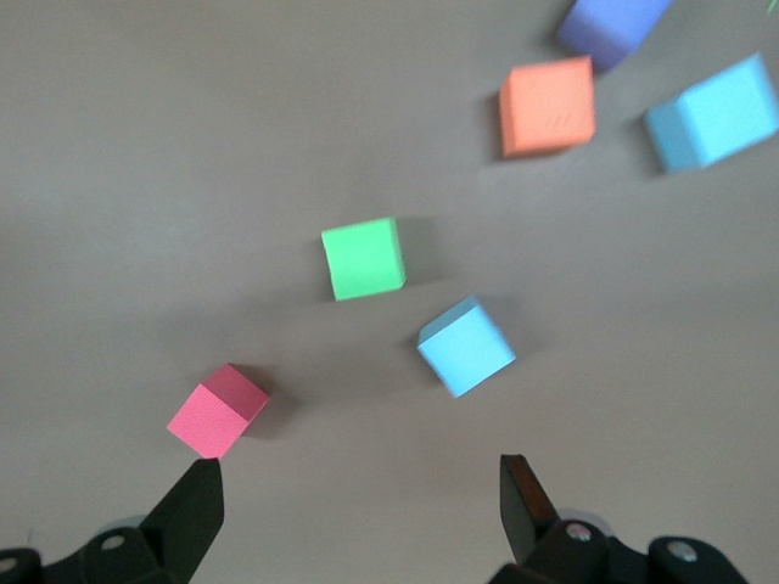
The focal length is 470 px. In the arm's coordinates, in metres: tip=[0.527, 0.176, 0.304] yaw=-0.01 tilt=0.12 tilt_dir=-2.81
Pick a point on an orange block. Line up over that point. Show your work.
Orange block: pixel (548, 97)
Where the gripper would land: (412, 305)
Offset right in the image ≈ 0.112 m
Offset up in the image ≈ 0.179 m
Image right, in the arm's axes = (cos(yaw), sin(yaw)) = (cos(-0.01), sin(-0.01)) = (1.000, -0.010)
Image up, in the arm's axes = (-sin(yaw), cos(yaw)) = (0.010, 1.000)
Move = offset right * image right + offset up * image up = 0.112 * (1.000, -0.010) + 0.179 * (0.010, 1.000) = (0.114, 0.178) m
New position = tip + move = (0.527, 0.176) + (0.114, 0.178) = (0.641, 0.354) m
Length of the move = sqrt(0.114^2 + 0.178^2) = 0.211 m
Lined up already (within 0.02 m)? 0.211 >= 0.02, so no
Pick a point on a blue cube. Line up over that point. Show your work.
Blue cube: pixel (464, 347)
Where the gripper would land: (412, 305)
Offset right in the image ≈ 0.048 m
Offset up in the image ≈ -0.027 m
Image right, in the arm's axes = (cos(yaw), sin(yaw)) = (cos(-0.01), sin(-0.01)) = (1.000, -0.010)
Image up, in the arm's axes = (-sin(yaw), cos(yaw)) = (0.010, 1.000)
Move = offset right * image right + offset up * image up = 0.048 * (1.000, -0.010) + (-0.027) * (0.010, 1.000) = (0.048, -0.027) m
New position = tip + move = (0.527, 0.176) + (0.048, -0.027) = (0.575, 0.149) m
Length of the move = sqrt(0.048^2 + (-0.027)^2) = 0.055 m
Lined up already (within 0.02 m)? 0.055 >= 0.02, so no
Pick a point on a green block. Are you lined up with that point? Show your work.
Green block: pixel (363, 254)
Where the gripper would land: (412, 305)
Offset right in the image ≈ -0.039 m
Offset up in the image ≈ 0.056 m
Image right, in the arm's axes = (cos(yaw), sin(yaw)) = (cos(-0.01), sin(-0.01)) = (1.000, -0.010)
Image up, in the arm's axes = (-sin(yaw), cos(yaw)) = (0.010, 1.000)
Move = offset right * image right + offset up * image up = -0.039 * (1.000, -0.010) + 0.056 * (0.010, 1.000) = (-0.038, 0.056) m
New position = tip + move = (0.527, 0.176) + (-0.038, 0.056) = (0.489, 0.232) m
Length of the move = sqrt((-0.038)^2 + 0.056^2) = 0.068 m
Lined up (within 0.02 m)? 0.068 >= 0.02, so no
